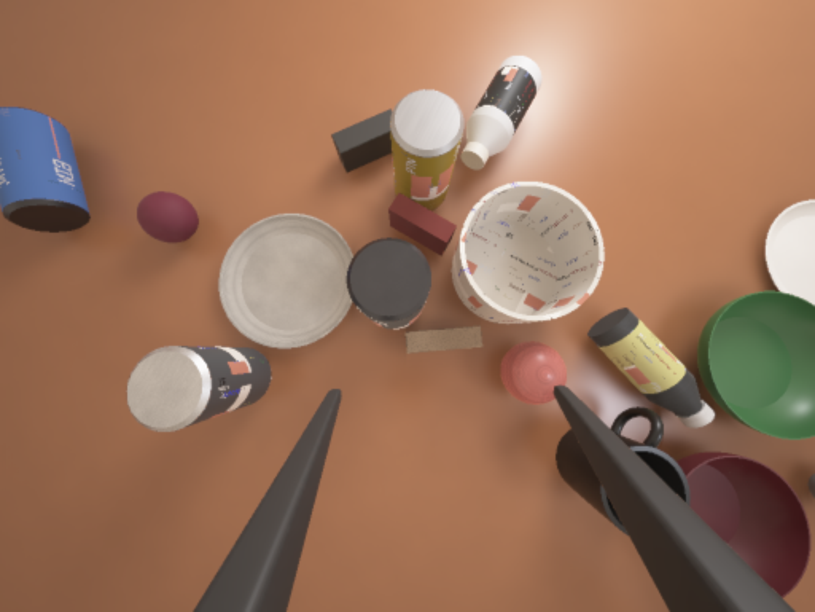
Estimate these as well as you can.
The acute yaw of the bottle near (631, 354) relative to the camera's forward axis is 43°.
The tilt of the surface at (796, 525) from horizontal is 85°.
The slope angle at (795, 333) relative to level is 42°.
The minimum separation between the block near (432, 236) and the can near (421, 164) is 0.6 centimeters.
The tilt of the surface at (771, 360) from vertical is 90°.
